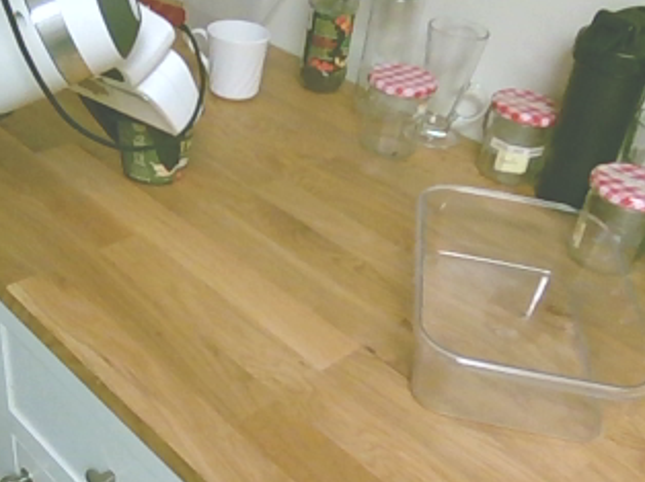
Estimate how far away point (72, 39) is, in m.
0.566
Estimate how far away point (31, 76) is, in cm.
57.9
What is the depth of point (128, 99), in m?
0.752
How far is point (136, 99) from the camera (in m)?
0.741
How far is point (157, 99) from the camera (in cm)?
70.1
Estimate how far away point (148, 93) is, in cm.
69.7
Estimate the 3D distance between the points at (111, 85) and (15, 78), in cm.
18.1
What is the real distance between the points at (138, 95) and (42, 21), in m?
0.181
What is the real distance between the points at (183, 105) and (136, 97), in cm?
4.7
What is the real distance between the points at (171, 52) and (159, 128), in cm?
10.0
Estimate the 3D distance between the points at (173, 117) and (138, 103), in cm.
4.5
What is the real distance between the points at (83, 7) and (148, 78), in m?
0.142
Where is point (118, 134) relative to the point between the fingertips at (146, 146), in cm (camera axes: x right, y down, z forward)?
-3.2, -1.4, 0.3
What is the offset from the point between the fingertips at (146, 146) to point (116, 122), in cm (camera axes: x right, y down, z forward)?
-3.2, -2.5, -0.9
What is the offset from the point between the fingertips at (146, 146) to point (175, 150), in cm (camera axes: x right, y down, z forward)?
3.4, 1.0, -3.0
